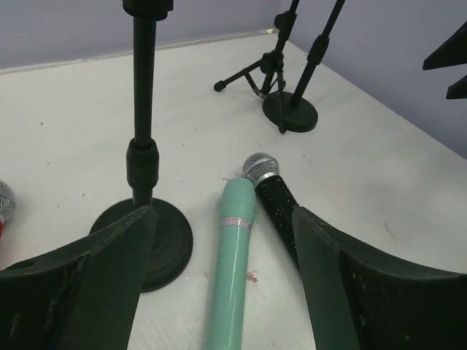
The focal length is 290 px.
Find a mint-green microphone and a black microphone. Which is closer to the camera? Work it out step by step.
Mint-green microphone: at (238, 197), depth ≈ 33.6 cm
Black microphone: at (260, 167), depth ≈ 37.5 cm
Comparison: 33.6 < 37.5
Closer: mint-green microphone
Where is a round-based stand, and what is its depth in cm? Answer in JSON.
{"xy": [172, 246], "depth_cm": 30.9}
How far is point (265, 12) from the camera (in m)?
0.78
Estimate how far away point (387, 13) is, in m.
0.64
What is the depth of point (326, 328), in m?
0.10
